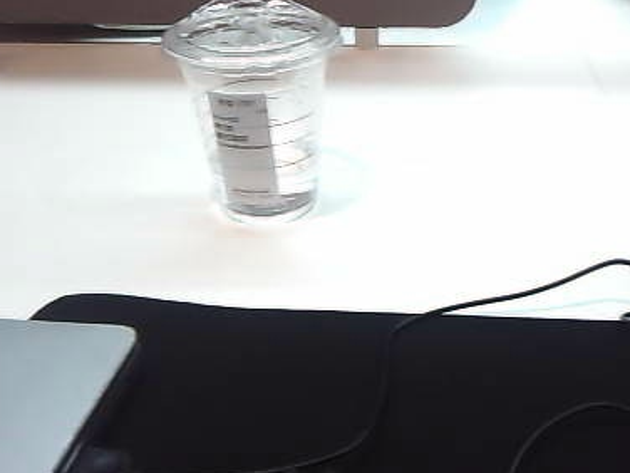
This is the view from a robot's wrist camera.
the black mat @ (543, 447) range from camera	28.3cm.
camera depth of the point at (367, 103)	59.9cm.
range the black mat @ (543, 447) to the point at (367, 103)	36.8cm.
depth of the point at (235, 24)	40.9cm.
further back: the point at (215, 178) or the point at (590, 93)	The point at (590, 93).
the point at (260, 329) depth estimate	35.6cm.
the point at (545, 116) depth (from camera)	55.9cm.
